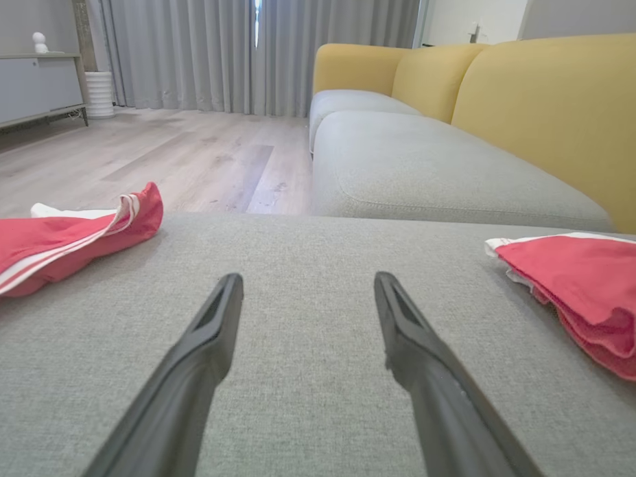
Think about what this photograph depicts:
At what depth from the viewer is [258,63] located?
132.05 inches

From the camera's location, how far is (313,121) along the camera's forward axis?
1.780m

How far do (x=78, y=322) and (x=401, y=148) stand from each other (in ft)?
2.568

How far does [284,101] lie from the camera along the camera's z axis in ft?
11.500

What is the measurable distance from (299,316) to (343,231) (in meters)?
0.163

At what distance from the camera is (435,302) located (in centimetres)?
26.5

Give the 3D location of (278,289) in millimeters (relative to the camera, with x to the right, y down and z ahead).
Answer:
(-32, 41, 266)

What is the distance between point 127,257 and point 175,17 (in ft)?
12.210

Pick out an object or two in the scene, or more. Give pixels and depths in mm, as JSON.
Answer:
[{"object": "garment", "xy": [615, 304], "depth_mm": 205}]

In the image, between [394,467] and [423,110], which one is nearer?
[394,467]

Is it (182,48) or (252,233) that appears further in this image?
(182,48)

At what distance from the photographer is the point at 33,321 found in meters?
0.221

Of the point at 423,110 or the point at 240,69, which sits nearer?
the point at 423,110

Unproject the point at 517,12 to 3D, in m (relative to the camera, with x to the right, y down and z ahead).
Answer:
(0.949, -1.075, 1.631)

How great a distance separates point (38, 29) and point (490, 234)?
334.3 centimetres

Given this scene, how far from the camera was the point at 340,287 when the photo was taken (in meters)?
0.274

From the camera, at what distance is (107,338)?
0.211 metres

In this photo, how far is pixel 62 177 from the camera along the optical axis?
1.534m
